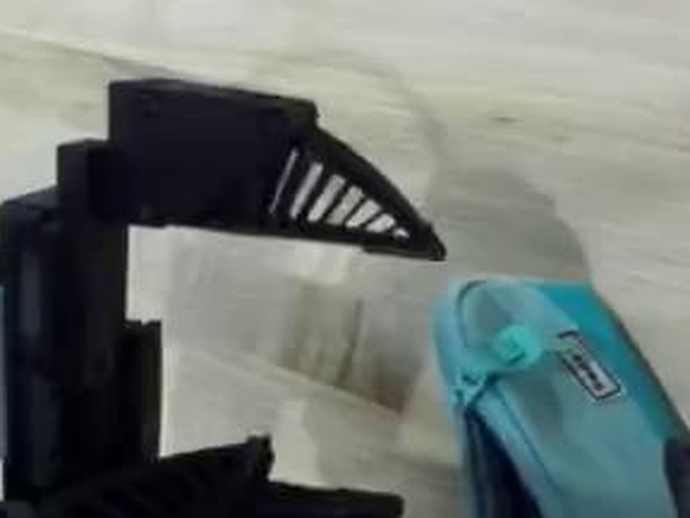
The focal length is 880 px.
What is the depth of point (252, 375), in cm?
46.5
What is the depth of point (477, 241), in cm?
41.0
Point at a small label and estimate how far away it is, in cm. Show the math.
Location: (588, 372)
Edge pixels: (558, 335), (612, 399)
Apparent size = sqrt((612 - 558)^2 + (399 - 335)^2) = 84 px
Real size ≈ 3.2 cm
Depth = focal length * real size / apparent size = 880 * 3.2 / 84 = 33.5 cm
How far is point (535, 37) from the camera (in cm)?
40.3
